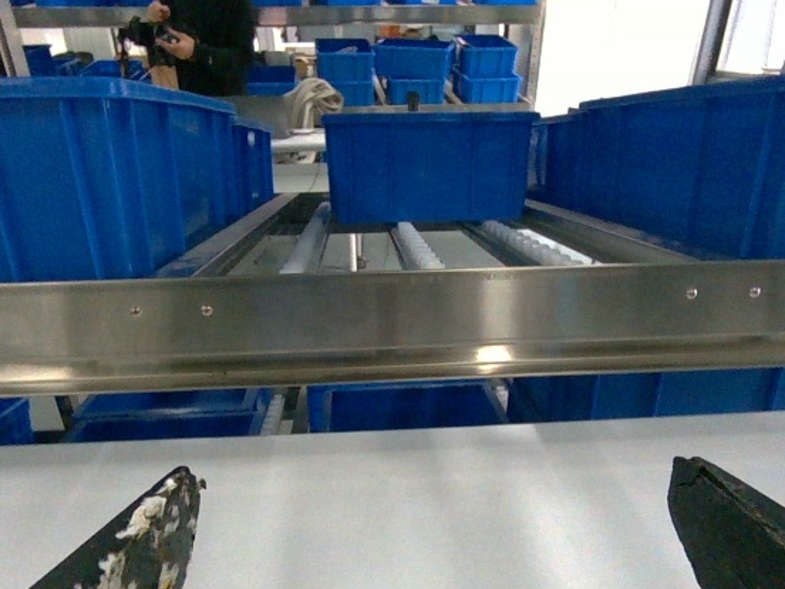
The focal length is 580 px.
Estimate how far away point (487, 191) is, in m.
0.953
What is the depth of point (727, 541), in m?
0.084
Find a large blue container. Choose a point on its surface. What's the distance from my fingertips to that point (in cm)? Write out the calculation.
Where the fingertips would meet: at (440, 482), depth ≈ 10.0 cm
Large blue container: at (397, 170), depth ≈ 92.5 cm
Forward = object depth - fingertip depth = 92.5 - 10.0 = 82.5 cm
Right of the fingertips ≈ 0.3 cm
Down from the fingertips ≈ -31.5 cm
Total distance = sqrt(forward^2 + right^2 + down^2) = sqrt(82.5^2 + 0.3^2 + (-31.5)^2) = 88.3 cm
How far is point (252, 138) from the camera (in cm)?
100.4
